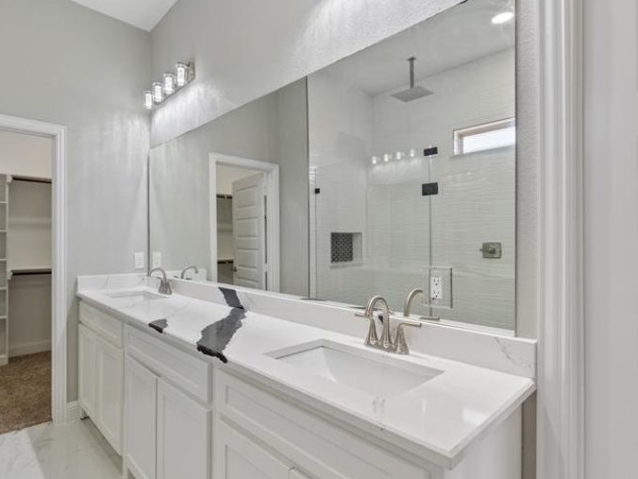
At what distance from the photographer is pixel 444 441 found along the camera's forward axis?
746 mm

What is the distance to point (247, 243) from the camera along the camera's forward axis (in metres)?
1.95

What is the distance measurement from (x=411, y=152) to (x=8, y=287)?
13.1 feet

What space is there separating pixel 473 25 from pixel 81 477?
2.61 metres

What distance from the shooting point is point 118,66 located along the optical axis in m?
2.62

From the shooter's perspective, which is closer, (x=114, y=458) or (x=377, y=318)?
(x=377, y=318)

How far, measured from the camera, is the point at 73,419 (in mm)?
2332

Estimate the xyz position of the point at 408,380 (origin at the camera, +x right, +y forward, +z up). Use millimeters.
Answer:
(251, 1222, -428)

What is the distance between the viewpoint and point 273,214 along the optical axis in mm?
1802

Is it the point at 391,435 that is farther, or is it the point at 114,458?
the point at 114,458

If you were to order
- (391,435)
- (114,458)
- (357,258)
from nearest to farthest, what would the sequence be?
1. (391,435)
2. (357,258)
3. (114,458)

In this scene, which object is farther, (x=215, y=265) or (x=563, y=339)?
(x=215, y=265)

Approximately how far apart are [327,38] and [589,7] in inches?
33.1

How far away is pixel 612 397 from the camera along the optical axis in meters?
1.10

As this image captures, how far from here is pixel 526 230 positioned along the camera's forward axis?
1.17 m

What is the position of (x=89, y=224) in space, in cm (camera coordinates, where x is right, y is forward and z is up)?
(-165, 242, 11)

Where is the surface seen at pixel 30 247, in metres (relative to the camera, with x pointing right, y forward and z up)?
(-3.06, 3.47, -0.08)

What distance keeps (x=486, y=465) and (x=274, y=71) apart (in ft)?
5.63

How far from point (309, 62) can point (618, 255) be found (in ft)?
4.15

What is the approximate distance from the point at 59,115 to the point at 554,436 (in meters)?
2.98

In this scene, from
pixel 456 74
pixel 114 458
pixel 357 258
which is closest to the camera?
pixel 456 74

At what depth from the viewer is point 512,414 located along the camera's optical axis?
3.51 ft

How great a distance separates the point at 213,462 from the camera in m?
1.19
